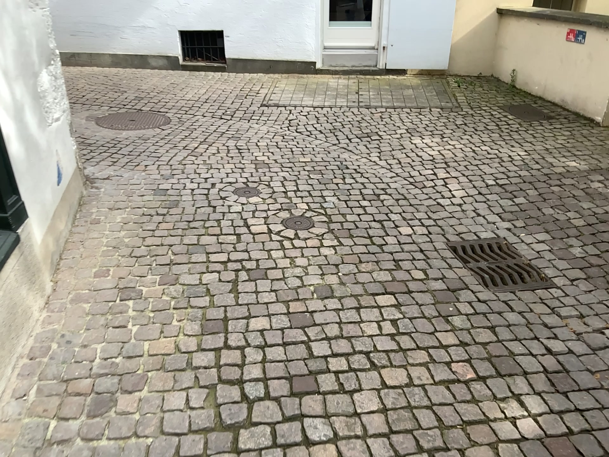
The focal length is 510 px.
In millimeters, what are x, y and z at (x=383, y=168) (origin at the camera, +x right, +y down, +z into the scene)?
(669, -478, 4059)

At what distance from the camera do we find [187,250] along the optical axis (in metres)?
2.86

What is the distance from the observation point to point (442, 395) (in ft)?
6.29

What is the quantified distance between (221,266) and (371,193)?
4.58 ft

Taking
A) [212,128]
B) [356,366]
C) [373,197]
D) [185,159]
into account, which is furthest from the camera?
[212,128]

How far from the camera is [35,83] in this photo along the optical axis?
262 cm

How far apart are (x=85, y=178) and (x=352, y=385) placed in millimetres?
2646

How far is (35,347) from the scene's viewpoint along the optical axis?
208 centimetres

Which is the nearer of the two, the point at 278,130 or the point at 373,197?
the point at 373,197

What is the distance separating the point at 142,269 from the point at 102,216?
2.37 ft

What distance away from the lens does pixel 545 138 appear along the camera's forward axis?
465 cm

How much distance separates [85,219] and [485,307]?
7.76ft

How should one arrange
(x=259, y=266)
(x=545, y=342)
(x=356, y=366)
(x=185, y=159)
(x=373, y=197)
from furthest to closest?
(x=185, y=159) > (x=373, y=197) > (x=259, y=266) > (x=545, y=342) > (x=356, y=366)

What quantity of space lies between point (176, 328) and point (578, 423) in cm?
161

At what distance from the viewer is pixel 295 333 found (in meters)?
2.22

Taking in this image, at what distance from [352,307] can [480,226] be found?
4.20 ft

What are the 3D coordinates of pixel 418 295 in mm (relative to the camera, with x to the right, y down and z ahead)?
(592, 329, 2520)

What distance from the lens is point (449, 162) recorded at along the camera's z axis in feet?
13.8

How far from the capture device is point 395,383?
6.46 feet

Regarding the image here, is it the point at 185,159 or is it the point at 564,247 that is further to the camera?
the point at 185,159

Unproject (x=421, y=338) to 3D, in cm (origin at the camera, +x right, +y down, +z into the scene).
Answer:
(53, 48, 222)

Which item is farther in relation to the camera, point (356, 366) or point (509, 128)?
point (509, 128)

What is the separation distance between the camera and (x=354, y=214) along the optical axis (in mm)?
3334
